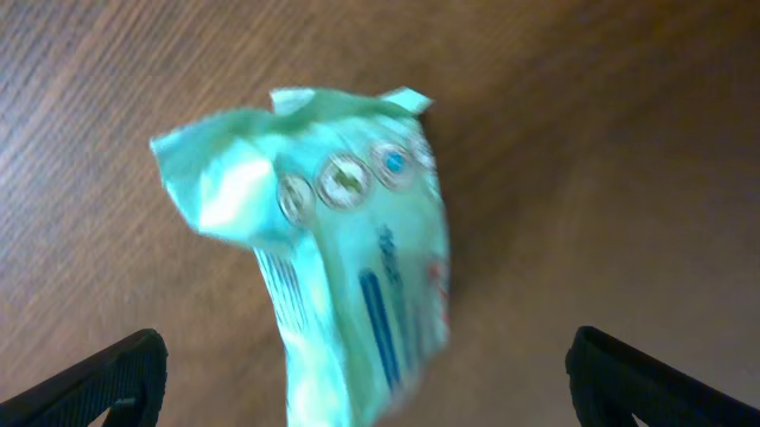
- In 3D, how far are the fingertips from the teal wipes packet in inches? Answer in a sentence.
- The gap from the gripper tips to the teal wipes packet is around 1.8 in.
